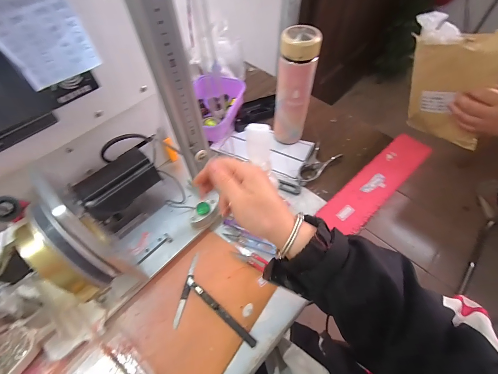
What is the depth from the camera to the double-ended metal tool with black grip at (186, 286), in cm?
39.4
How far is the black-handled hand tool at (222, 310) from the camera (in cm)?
37.1
